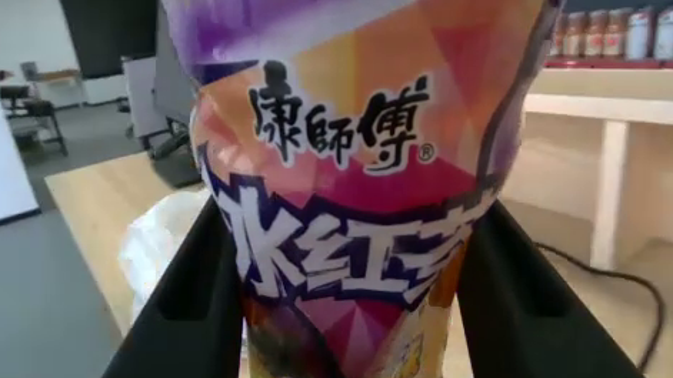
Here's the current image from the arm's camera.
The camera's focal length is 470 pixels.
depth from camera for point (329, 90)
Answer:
From the lens, point (329, 90) is about 0.062 metres away.
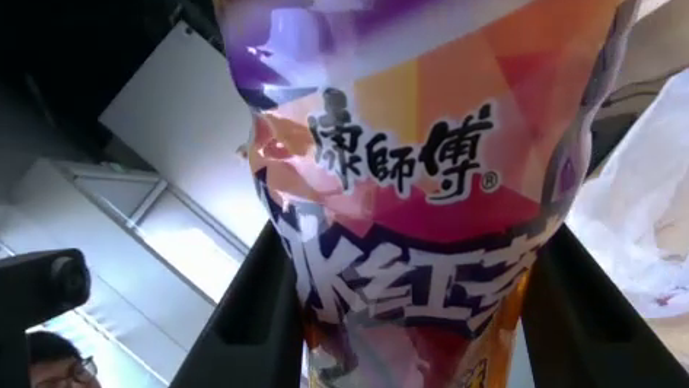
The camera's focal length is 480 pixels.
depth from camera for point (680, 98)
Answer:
From the lens, point (680, 98) is about 0.513 metres away.
